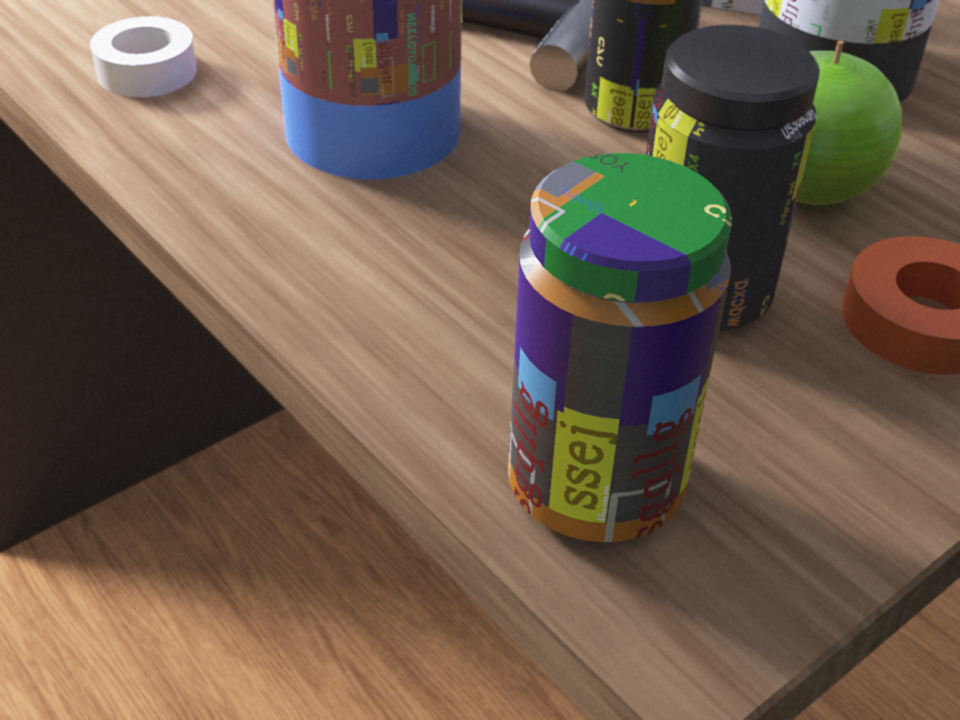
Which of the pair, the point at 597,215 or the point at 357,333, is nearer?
the point at 597,215

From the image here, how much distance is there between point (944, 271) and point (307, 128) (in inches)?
11.57

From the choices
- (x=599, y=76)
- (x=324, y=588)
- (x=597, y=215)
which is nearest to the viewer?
(x=597, y=215)

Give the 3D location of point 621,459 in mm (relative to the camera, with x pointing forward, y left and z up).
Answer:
(385, -45, -32)

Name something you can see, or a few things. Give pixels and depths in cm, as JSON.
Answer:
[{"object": "jar", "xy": [741, 142], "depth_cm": 43.8}]

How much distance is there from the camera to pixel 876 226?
56.2 centimetres

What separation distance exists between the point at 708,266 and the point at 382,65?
0.25 m

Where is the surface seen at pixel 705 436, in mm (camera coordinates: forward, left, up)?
(459, -85, -29)

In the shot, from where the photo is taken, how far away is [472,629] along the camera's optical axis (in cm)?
144.5

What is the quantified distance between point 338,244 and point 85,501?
3.723 ft

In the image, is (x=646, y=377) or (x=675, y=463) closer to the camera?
(x=646, y=377)

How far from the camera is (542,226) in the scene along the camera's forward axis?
0.35m

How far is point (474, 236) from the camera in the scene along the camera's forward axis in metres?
0.55

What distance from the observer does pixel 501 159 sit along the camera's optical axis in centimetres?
59.8

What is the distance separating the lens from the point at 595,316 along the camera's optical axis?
1.145ft

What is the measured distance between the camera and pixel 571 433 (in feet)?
1.25

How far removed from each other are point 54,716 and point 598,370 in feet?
3.86

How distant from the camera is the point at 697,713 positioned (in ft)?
1.22
